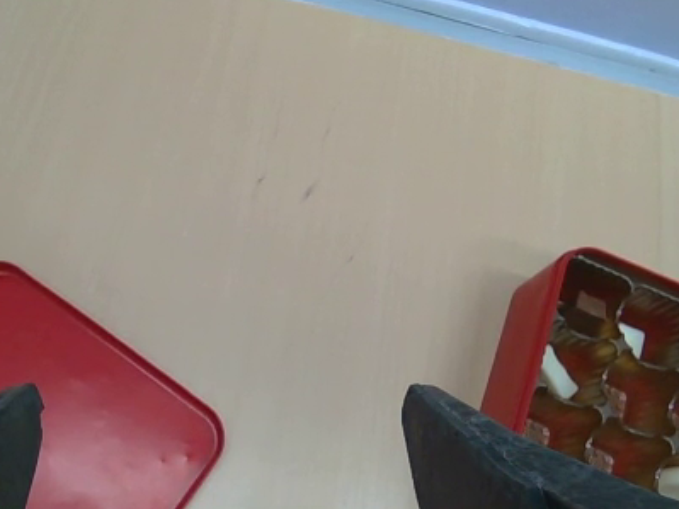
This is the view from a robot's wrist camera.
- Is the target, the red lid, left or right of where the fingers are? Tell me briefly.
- Confirmed: left.
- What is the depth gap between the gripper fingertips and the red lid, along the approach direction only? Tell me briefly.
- 11 centimetres along the approach axis.
